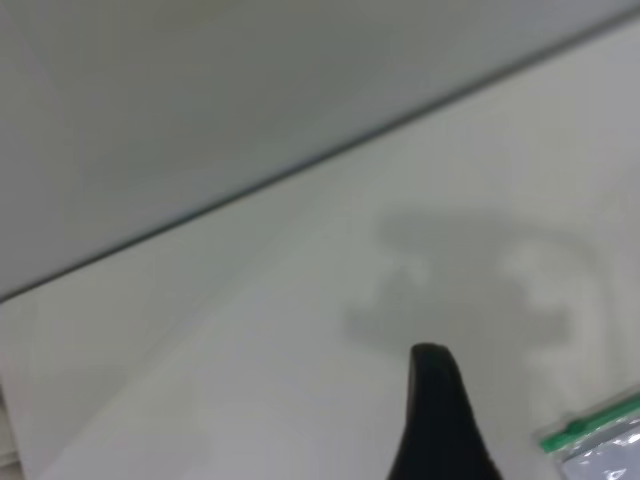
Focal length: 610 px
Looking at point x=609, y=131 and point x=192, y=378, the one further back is point x=192, y=378.
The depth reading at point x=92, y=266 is 558 mm.
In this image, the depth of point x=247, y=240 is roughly 521 mm.
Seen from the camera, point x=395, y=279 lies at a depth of 486 mm.
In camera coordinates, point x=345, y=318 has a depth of 495 mm.
